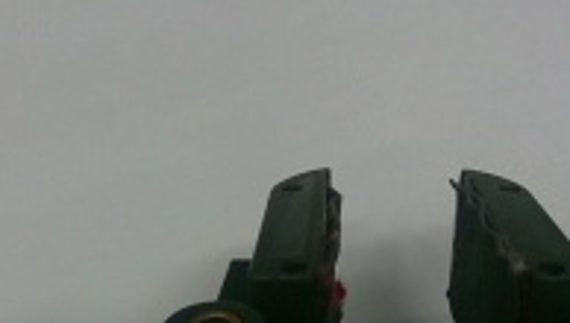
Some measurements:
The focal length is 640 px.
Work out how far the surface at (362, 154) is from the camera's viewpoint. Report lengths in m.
0.148

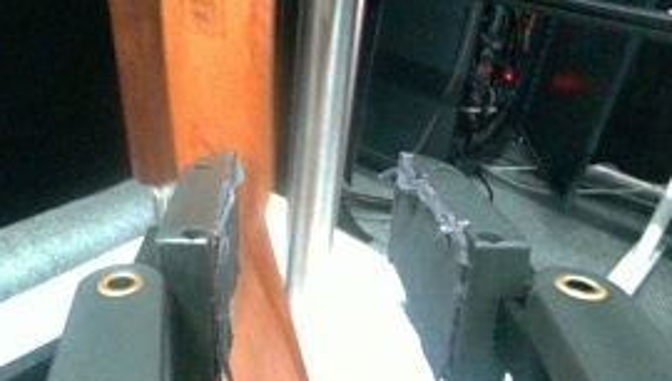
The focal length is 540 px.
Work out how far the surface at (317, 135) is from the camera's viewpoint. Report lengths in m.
0.168

